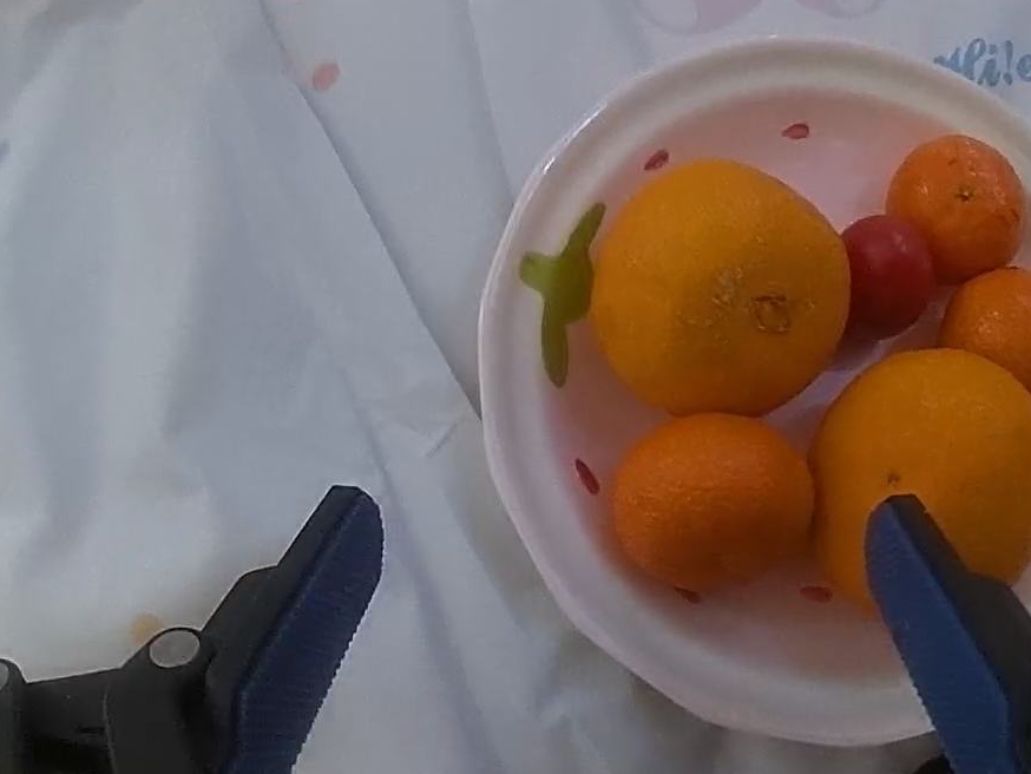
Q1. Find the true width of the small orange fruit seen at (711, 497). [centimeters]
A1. Looks like 4.5cm.

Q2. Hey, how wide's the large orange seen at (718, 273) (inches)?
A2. That'd be about 2.4in.

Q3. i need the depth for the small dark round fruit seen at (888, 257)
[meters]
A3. It's 0.179m away.

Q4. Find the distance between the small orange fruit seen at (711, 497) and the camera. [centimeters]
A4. Maybe 14.8cm.

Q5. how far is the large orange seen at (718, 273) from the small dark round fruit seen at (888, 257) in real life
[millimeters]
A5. It comes to 55mm.

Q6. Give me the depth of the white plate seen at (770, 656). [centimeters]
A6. Maybe 16.1cm.

